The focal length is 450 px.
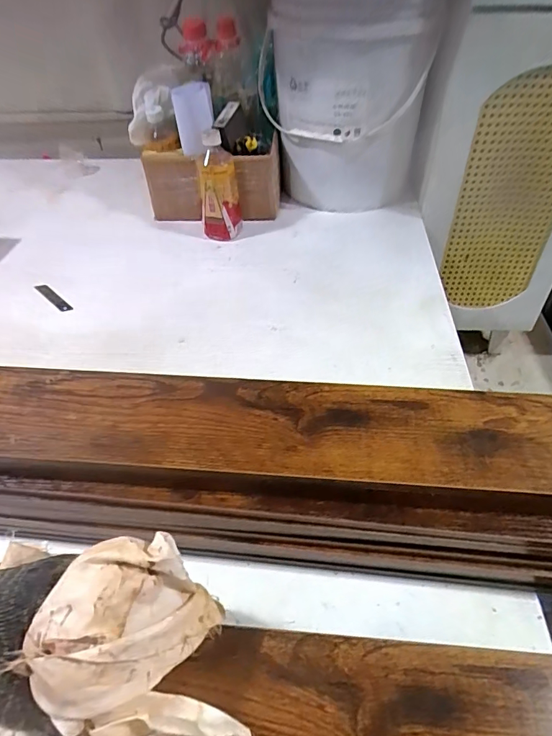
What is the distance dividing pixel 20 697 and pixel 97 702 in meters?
0.049

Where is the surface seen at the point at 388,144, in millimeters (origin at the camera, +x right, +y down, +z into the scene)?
(202, -400, 792)

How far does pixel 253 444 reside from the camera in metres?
0.375

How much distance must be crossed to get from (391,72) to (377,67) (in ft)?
0.081

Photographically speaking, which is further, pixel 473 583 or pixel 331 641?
pixel 473 583

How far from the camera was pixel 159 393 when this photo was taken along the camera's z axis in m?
0.418

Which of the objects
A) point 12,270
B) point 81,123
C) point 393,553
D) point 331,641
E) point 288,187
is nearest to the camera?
point 331,641

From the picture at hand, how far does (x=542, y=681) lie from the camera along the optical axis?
26.4 cm

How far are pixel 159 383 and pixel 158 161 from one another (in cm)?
57.9

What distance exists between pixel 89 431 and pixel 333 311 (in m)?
0.419

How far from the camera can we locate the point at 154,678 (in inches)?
9.39

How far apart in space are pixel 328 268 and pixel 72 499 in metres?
0.545

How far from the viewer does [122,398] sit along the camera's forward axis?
41.8cm

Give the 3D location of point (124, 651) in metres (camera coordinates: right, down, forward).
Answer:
(-0.076, 0.143, 0.228)

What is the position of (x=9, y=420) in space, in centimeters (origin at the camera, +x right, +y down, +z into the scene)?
(-23.7, 4.7, 40.5)

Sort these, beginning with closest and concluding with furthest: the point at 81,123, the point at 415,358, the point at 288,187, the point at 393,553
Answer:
the point at 393,553
the point at 415,358
the point at 288,187
the point at 81,123

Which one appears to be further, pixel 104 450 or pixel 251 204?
pixel 251 204

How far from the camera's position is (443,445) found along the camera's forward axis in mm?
365

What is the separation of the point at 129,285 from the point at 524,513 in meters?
0.667

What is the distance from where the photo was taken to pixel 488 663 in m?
0.272

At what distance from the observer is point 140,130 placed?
837mm

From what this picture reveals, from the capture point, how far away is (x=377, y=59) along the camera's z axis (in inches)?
27.49
